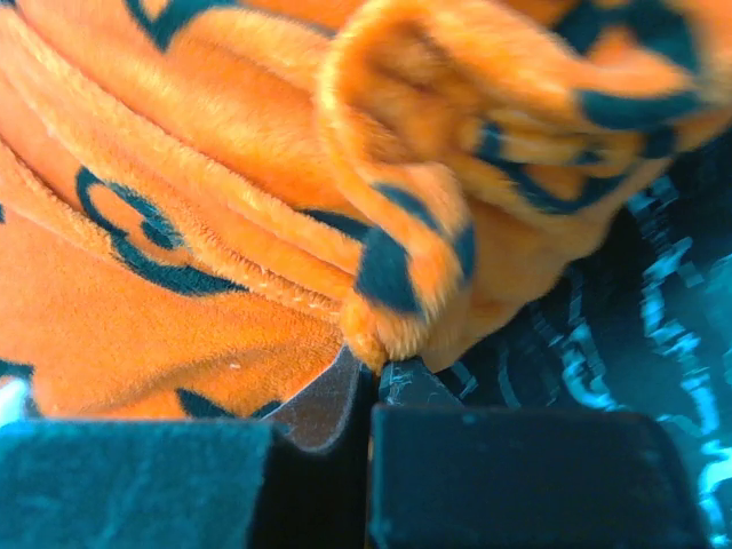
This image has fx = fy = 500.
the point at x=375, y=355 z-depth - 111 millimetres
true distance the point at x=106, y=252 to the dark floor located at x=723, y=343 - 262 millimetres
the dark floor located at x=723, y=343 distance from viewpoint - 218 millimetres
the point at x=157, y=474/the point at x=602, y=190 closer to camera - The point at x=157, y=474
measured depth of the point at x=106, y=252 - 174 millimetres
